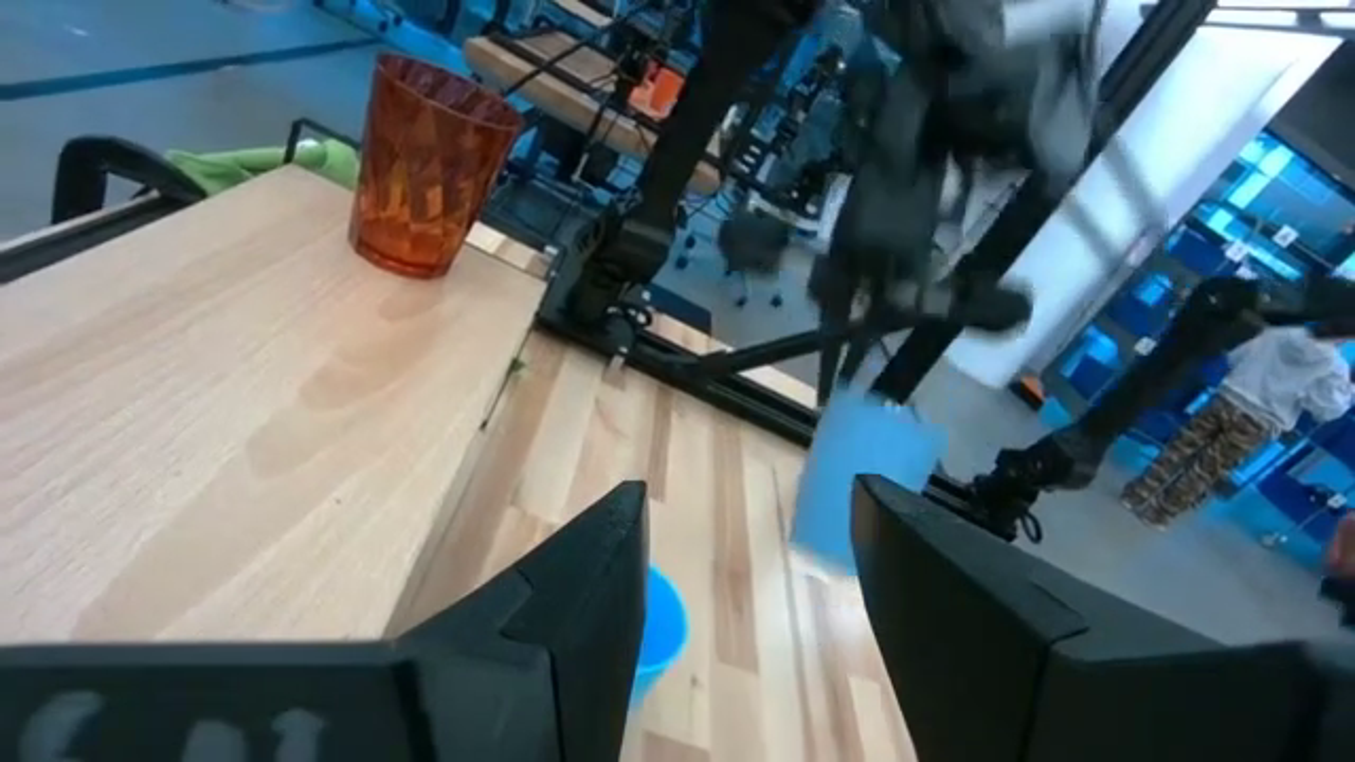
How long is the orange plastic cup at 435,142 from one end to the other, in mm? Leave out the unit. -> 130
